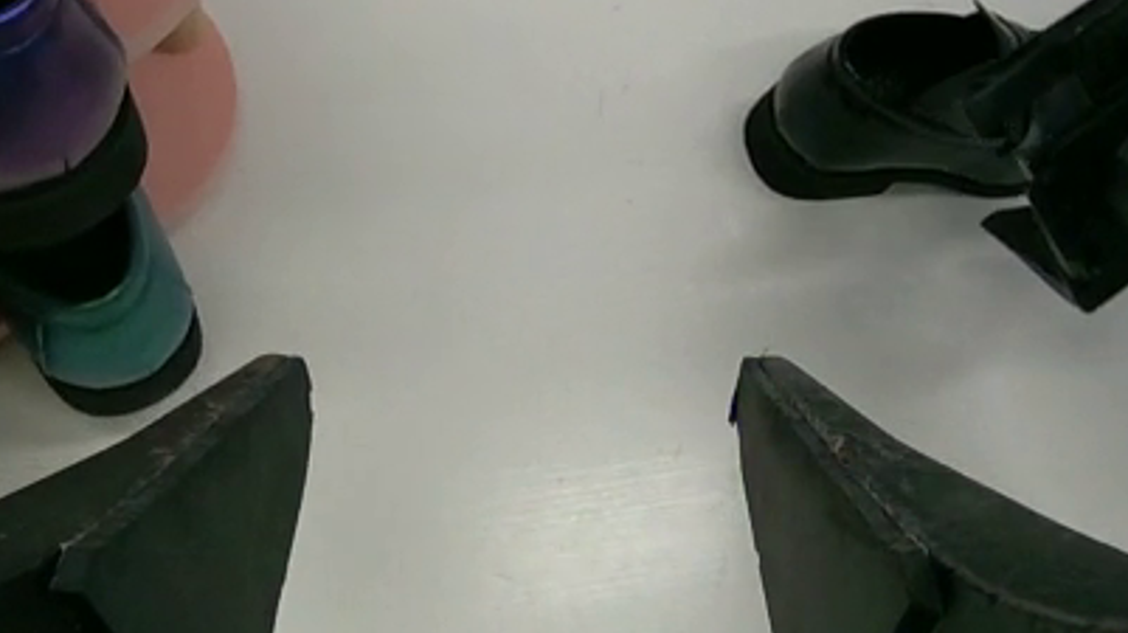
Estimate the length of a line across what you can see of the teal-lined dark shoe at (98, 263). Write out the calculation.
Physical span ≈ 7.5 cm
Edge pixels: (12, 330), (157, 219)
Span in pixels = √((157 − 12)² + (330 − 219)²) = 183 px
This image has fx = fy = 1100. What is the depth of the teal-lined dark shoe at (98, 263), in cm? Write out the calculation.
Depth = focal length × physical span / span in pixels = 1100 × 7.5 / 183 = 45.1 cm
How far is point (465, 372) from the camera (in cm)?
58.5
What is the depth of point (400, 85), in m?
0.642
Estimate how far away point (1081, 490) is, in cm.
64.1
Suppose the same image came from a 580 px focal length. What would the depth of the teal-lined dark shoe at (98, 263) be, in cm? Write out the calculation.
Depth = focal length × physical span / span in pixels = 580 × 7.5 / 183 = 23.8 cm
